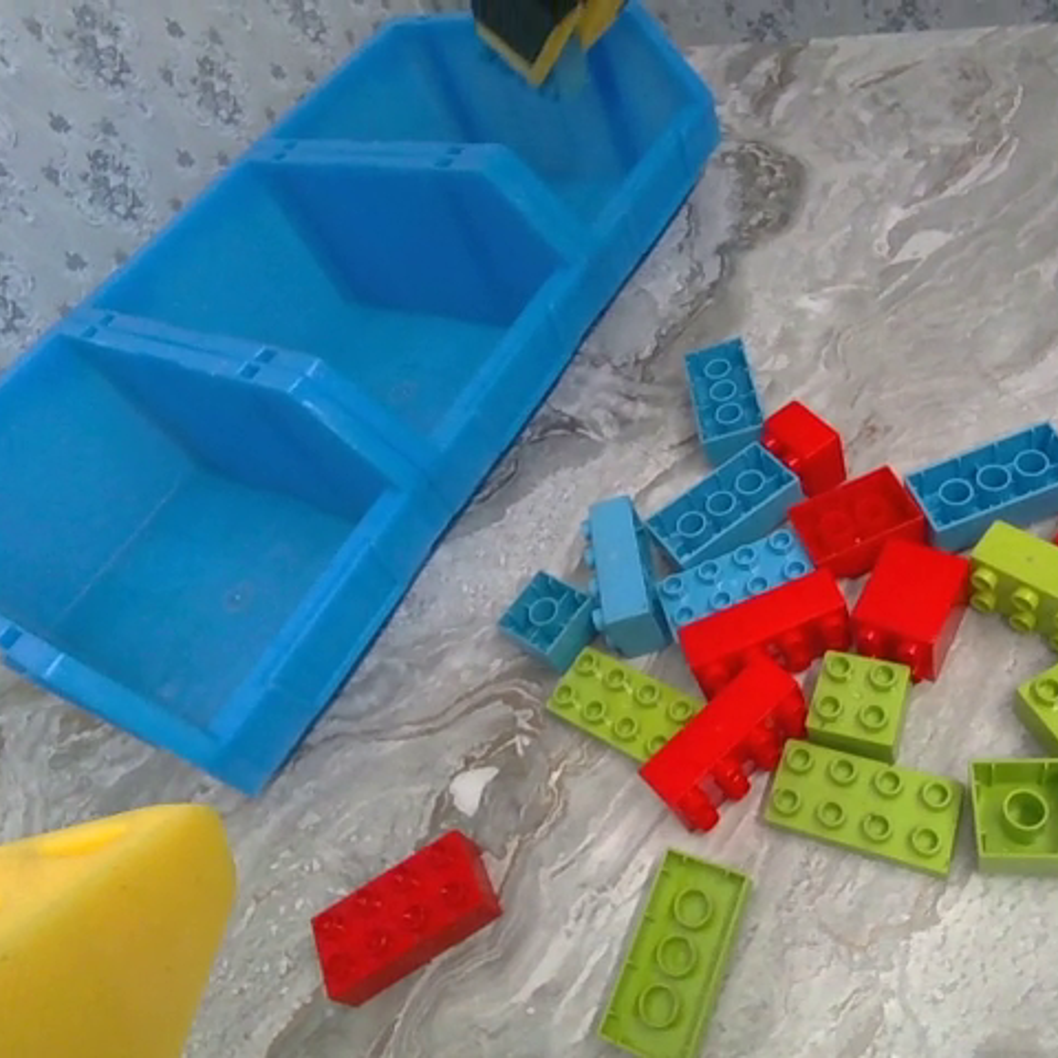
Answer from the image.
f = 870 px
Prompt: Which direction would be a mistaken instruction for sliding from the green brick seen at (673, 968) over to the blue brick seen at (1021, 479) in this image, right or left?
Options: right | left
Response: left

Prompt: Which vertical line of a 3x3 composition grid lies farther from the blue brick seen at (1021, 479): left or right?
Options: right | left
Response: left

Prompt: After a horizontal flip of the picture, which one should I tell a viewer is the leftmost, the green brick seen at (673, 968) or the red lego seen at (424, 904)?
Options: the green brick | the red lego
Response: the green brick

